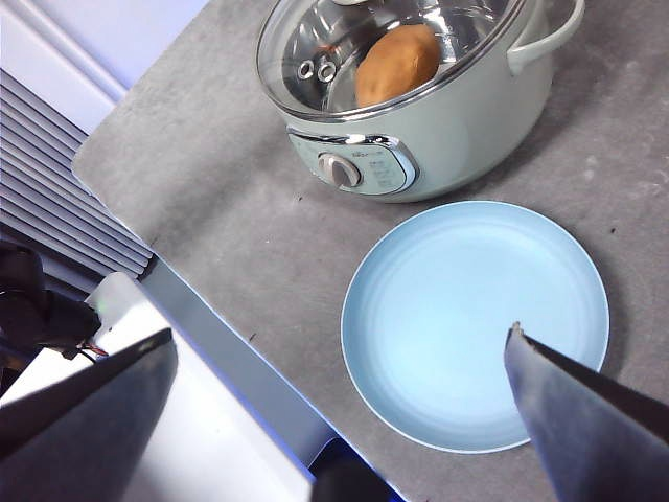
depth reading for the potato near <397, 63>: 40.1 cm.
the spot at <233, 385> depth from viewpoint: 46.6 cm.
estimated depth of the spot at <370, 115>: 34.4 cm.
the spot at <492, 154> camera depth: 39.0 cm.
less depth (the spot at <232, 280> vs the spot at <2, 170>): The spot at <232, 280>.
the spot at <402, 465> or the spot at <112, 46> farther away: The spot at <112, 46>.
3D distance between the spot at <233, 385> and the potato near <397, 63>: 33.7 cm.
